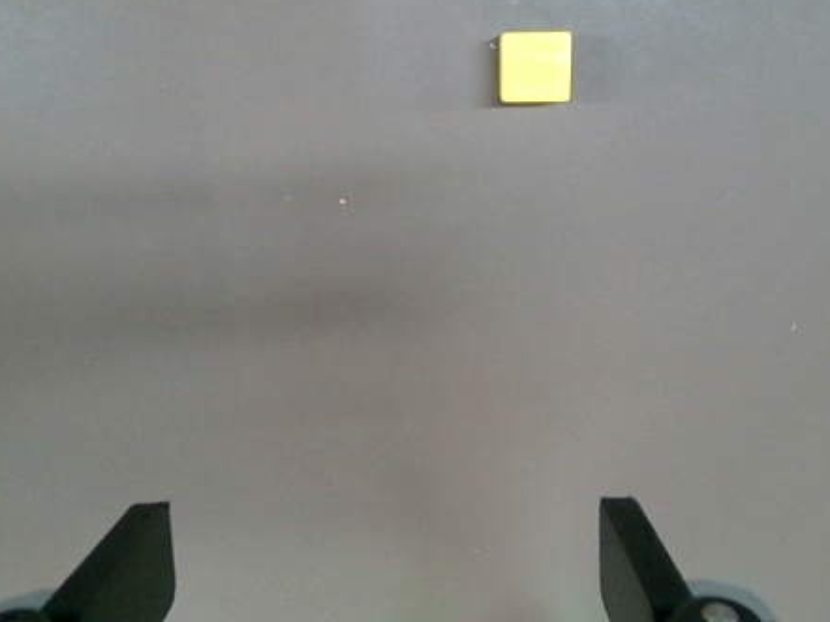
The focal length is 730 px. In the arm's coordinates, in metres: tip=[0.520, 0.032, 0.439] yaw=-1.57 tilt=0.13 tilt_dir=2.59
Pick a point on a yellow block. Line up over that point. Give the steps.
Yellow block: pixel (536, 57)
Going straight down, the gripper lands at: (453, 197)
Offset right in the image ≈ 0.062 m
Offset up in the image ≈ 0.110 m
Image right, in the arm's axes = (cos(yaw), sin(yaw)) = (cos(-1.57), sin(-1.57)) = (0.001, -1.000)
Image up, in the arm's axes = (-sin(yaw), cos(yaw)) = (1.000, 0.001)
Move = offset right × image right + offset up × image up = 0.062 × (0.001, -1.000) + 0.110 × (1.000, 0.001) = (0.110, -0.062) m
Target = tip + move = (0.520, 0.032) + (0.110, -0.062) = (0.630, -0.030) m
Distance to move = √(0.110² + (-0.062)²) = 0.126 m
Lined up before the move (within 0.02 m)? 0.126 ≥ 0.02, so no
